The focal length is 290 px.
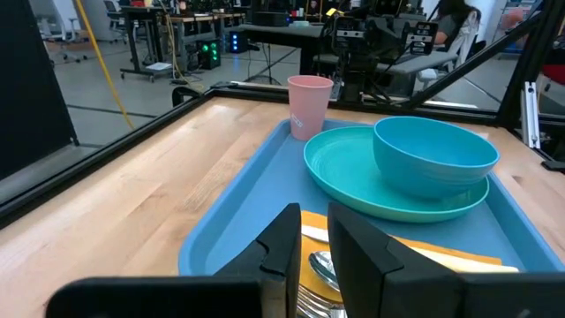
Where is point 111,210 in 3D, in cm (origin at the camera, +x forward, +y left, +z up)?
(33.9, 20.7, -5.9)

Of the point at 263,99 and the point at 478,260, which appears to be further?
the point at 263,99

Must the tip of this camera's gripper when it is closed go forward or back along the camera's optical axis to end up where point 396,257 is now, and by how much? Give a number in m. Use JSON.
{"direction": "back", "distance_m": 0.045}

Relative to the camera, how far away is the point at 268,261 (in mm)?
64

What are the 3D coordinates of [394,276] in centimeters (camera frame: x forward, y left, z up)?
(5.7, -2.2, -2.3)

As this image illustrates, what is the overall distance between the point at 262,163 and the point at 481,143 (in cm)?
29.5

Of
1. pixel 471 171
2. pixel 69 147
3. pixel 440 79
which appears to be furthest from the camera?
pixel 69 147

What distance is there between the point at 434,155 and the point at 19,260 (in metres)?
0.505

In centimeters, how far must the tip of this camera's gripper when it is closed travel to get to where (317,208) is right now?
25.3

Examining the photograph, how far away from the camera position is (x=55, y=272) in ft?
0.850

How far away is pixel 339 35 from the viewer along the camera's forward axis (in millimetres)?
529

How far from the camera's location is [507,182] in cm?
44.2

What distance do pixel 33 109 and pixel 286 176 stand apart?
2508 millimetres

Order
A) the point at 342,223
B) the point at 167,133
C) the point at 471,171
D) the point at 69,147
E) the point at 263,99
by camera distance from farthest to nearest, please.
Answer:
the point at 69,147, the point at 263,99, the point at 167,133, the point at 471,171, the point at 342,223

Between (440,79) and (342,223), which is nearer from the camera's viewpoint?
(342,223)

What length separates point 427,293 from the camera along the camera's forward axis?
0.044 m

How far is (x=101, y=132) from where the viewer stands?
8.884ft

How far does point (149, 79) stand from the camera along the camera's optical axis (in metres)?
4.475

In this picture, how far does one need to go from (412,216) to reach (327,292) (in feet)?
0.450

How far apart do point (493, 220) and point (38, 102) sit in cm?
277.1

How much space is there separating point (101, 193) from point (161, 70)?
15.498 ft

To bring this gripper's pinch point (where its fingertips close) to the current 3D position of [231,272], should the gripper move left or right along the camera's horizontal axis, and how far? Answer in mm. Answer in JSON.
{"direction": "left", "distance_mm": 21}

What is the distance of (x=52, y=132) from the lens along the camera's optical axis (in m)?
2.261

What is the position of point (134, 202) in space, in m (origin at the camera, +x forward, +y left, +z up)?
(0.355, 0.188, -0.051)

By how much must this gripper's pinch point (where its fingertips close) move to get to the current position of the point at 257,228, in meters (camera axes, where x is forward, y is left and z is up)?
(0.211, 0.041, -0.055)

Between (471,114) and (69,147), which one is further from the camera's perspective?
(69,147)

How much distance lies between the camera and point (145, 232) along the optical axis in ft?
1.018
